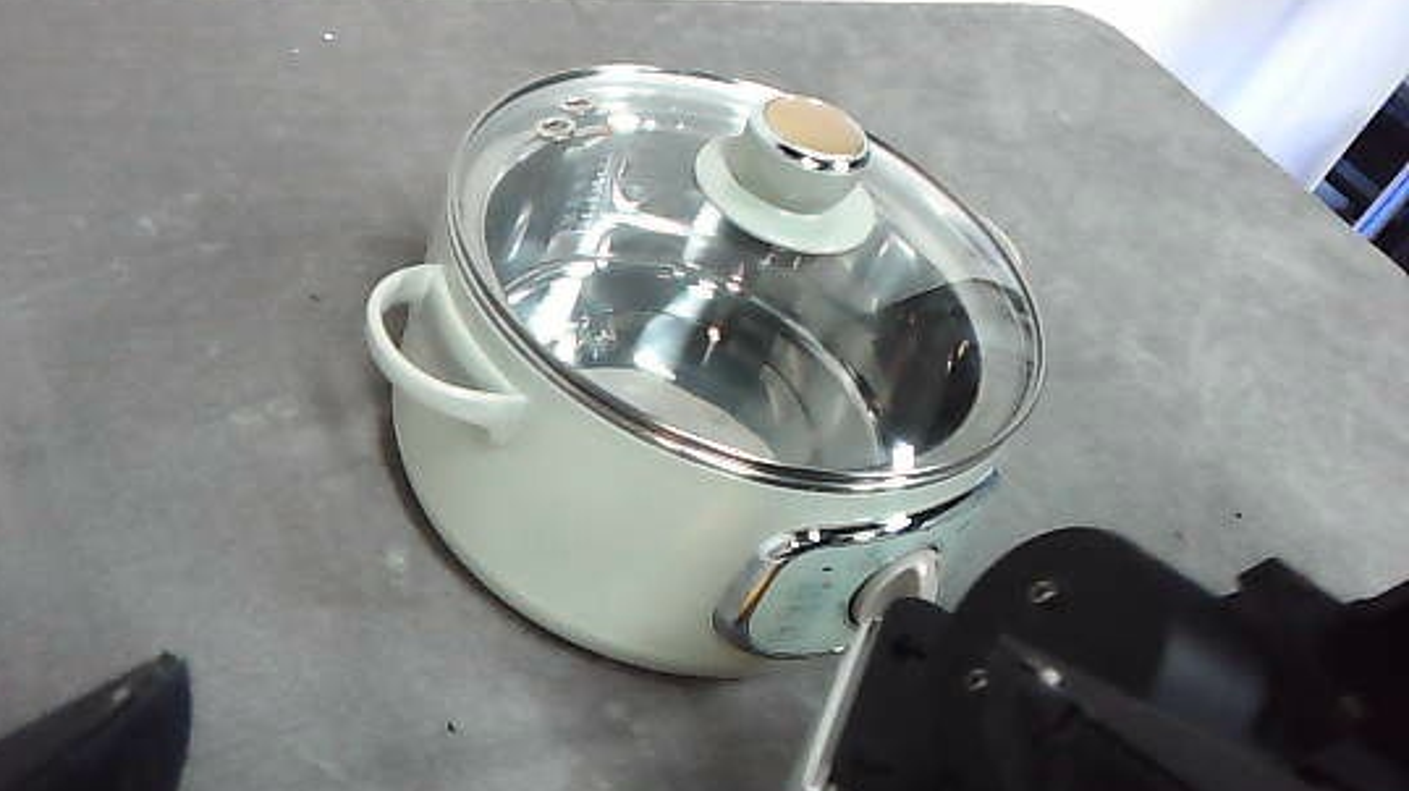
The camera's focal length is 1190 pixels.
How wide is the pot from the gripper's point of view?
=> 21.3 cm
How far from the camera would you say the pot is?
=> 56.1 cm
